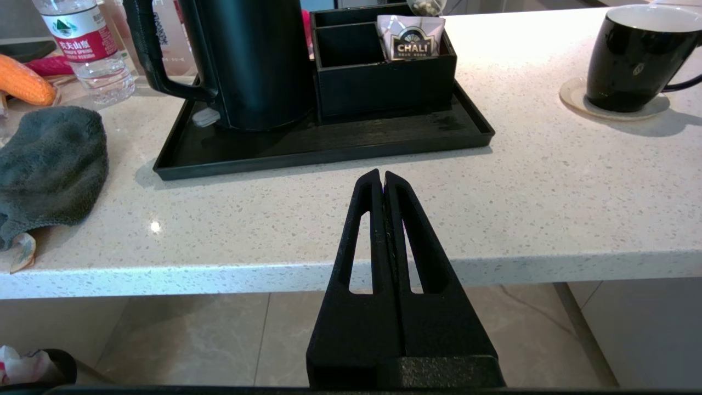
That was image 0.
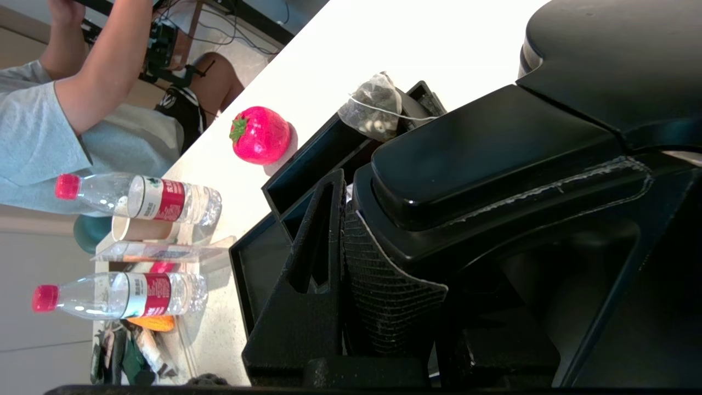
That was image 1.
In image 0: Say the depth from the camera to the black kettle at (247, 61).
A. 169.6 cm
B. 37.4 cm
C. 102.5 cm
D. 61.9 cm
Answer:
B.
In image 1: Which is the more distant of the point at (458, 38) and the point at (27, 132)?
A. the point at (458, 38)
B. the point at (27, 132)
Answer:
B.
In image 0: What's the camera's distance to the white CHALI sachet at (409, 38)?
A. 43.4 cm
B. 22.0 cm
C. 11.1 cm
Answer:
A.
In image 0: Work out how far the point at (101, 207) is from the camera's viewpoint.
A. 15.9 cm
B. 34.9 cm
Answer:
B.
